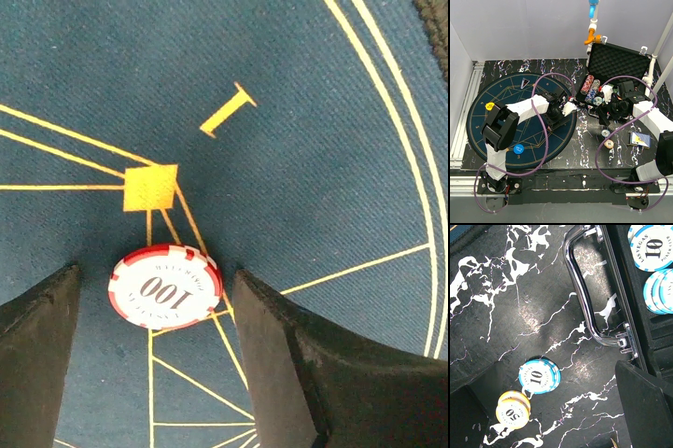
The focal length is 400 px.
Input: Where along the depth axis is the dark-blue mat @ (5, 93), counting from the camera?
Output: 10.0 cm.
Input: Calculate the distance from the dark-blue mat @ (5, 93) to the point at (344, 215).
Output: 11.0 cm.
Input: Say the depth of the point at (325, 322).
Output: 9.8 cm.
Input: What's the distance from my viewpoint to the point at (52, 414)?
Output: 10.6 cm.
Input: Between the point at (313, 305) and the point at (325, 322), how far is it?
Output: 6.8 cm.
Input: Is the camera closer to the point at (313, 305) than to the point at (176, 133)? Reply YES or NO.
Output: NO.
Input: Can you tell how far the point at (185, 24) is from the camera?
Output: 9.8 cm.
